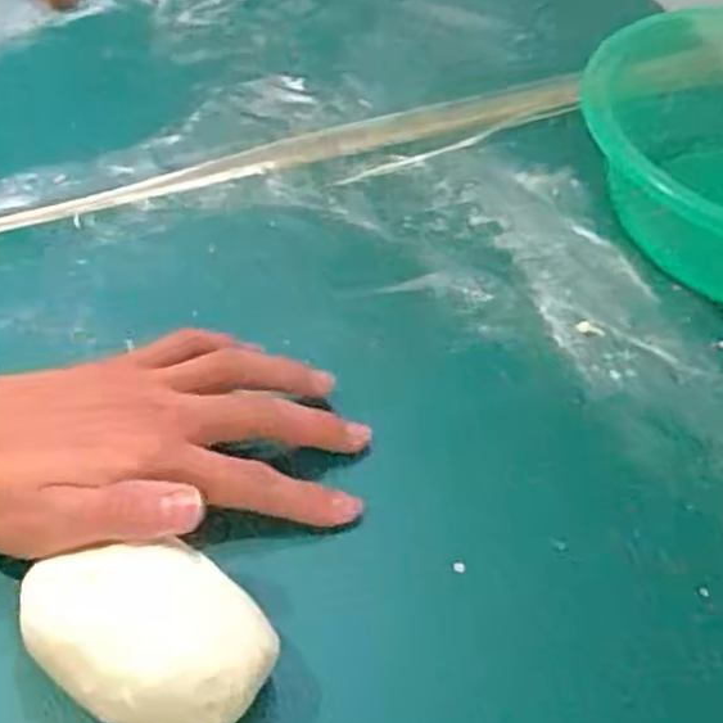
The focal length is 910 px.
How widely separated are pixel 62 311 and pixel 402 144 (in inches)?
9.45

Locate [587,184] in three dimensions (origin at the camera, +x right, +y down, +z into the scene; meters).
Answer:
(0.139, -0.110, 0.565)

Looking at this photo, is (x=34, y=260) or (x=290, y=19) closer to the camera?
(x=34, y=260)

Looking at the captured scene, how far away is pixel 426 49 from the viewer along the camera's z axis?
2.160 feet

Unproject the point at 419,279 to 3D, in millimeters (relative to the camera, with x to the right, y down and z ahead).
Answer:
(31, -46, 503)

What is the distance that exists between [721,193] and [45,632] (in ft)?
1.441

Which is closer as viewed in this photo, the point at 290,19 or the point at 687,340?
the point at 687,340

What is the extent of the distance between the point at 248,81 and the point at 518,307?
0.852ft

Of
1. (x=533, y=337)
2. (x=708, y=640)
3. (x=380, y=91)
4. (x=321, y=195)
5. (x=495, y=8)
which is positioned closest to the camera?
(x=708, y=640)

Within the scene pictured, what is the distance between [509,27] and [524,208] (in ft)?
0.719

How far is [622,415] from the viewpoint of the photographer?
1.489 feet

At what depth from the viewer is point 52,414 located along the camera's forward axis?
1.226ft

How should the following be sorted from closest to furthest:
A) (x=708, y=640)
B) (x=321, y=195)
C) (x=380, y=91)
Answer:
(x=708, y=640), (x=321, y=195), (x=380, y=91)

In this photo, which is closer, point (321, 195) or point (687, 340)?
point (687, 340)

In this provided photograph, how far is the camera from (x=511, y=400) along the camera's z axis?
0.455m

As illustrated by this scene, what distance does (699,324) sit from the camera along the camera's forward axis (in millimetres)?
496

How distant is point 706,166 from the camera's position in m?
0.559

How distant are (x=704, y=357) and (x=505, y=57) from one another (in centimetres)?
29.0

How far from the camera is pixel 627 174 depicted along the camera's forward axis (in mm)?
550

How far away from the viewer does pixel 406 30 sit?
0.675 metres

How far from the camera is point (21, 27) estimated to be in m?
0.647

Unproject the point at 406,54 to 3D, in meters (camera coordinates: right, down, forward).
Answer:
(0.033, -0.222, 0.646)

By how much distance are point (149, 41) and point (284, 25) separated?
10.2 cm
